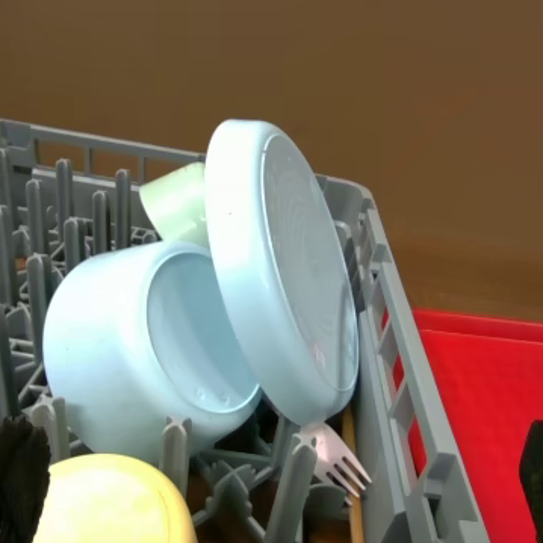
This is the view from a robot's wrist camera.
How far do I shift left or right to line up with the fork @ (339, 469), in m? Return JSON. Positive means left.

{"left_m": -0.031}

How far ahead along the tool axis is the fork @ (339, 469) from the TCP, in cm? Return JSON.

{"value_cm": 12.4}

